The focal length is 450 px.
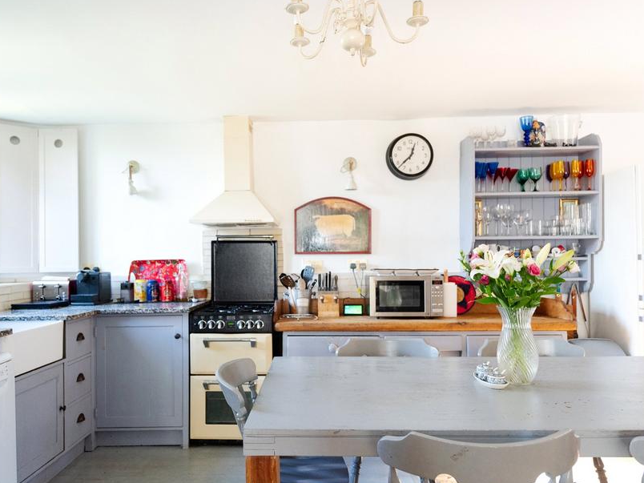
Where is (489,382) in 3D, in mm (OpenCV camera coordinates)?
(648, 549, 1786)

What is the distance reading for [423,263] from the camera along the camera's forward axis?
396 centimetres

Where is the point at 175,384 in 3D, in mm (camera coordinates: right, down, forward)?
(-1073, 1045, 3216)

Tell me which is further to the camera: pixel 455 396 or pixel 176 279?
pixel 176 279

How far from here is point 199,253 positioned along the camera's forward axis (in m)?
3.97

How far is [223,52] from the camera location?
265 centimetres

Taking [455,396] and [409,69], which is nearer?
[455,396]

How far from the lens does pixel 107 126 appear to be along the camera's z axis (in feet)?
13.0

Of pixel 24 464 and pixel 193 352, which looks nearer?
pixel 24 464

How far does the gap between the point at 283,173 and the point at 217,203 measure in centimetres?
67

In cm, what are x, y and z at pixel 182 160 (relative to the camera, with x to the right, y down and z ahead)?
(-125, -72, 398)

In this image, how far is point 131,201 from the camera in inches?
156

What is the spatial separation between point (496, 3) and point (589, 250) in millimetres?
2349

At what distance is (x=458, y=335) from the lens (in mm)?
3273

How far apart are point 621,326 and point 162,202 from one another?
3758 millimetres

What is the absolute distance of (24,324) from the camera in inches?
105

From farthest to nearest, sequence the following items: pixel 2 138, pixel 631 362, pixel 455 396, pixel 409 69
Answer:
pixel 2 138
pixel 409 69
pixel 631 362
pixel 455 396

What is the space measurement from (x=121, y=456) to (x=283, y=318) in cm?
148

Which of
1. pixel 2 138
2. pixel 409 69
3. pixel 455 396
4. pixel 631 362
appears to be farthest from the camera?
pixel 2 138

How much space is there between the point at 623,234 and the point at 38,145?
4734 mm

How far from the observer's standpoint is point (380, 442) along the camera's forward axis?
1.24 metres

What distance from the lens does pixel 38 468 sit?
2489 millimetres

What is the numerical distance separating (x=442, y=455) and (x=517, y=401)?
0.57 metres
